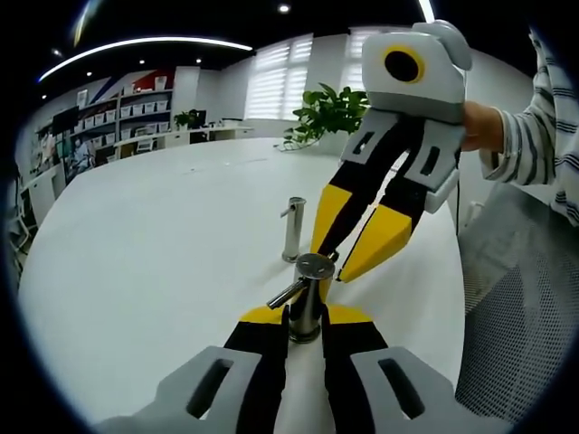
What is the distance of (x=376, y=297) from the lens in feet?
0.51

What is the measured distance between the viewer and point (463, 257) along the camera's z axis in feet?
0.80

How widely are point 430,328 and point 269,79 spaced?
422.8cm

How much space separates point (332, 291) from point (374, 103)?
0.16 meters

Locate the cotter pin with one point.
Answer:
[282, 294]

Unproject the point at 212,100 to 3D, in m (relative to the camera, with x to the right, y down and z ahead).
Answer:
(-2.595, -3.446, 4.276)

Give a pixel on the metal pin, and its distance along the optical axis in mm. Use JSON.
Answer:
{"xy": [308, 303], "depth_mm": 95}

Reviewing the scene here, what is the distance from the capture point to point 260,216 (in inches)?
10.20

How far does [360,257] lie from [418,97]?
0.362 ft

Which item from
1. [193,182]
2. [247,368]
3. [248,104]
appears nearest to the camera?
[247,368]

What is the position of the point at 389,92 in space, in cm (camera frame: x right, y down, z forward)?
(6.1, -9.0, 10.3)

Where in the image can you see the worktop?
[136, 271]

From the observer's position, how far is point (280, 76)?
285.9cm

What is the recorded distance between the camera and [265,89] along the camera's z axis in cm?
319.5

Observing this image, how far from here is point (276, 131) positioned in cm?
329.0

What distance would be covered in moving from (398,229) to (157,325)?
0.17 metres

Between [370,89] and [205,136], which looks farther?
[205,136]

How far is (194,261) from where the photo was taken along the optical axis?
0.16 meters

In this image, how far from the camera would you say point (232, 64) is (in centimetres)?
360.3

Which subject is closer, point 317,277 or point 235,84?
point 317,277
